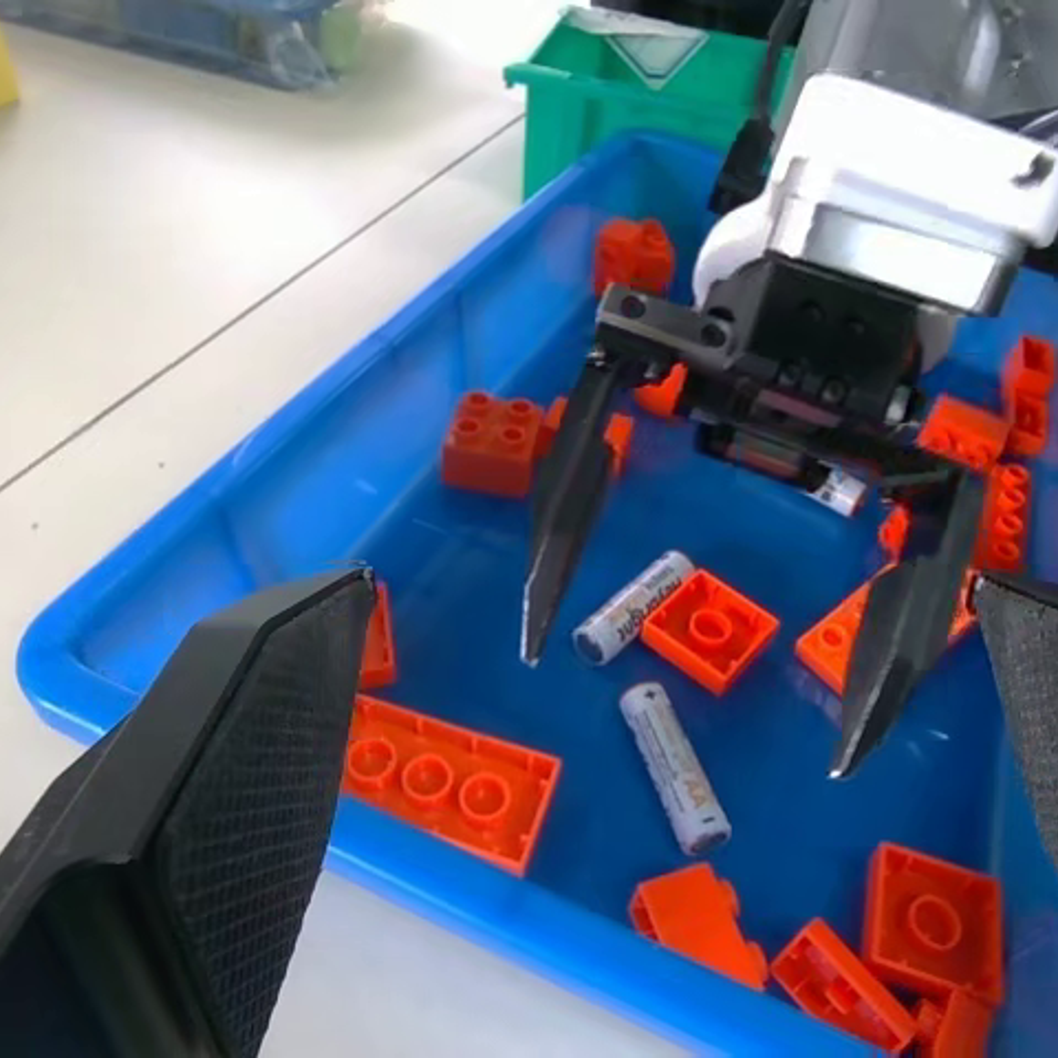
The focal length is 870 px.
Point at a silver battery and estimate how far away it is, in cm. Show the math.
Location: (695, 814)
Edges: (632, 688), (711, 848)
Span in pixels = √((711 - 632)² + (848 - 688)²) = 178 px
True span ≈ 4.5 cm
Depth = focal length × true span / span in pixels = 870 × 4.5 / 178 = 22.0 cm
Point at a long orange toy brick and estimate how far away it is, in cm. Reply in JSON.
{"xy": [470, 787], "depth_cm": 20.4}
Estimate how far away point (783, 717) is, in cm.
24.6
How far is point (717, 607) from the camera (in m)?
0.262
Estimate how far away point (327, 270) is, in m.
0.380
